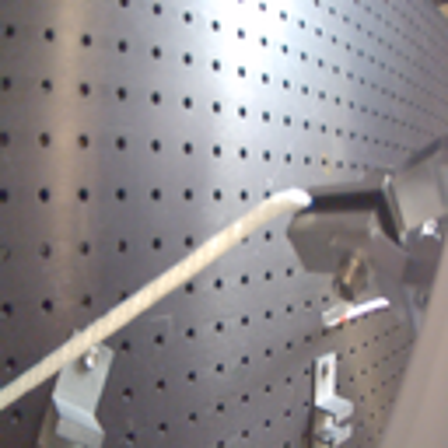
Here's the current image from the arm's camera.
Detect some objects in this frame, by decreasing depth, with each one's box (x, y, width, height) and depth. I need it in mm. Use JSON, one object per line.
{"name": "metal bracket", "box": [312, 354, 42, 94], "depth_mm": 321}
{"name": "metal bracket", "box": [38, 343, 78, 105], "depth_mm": 179}

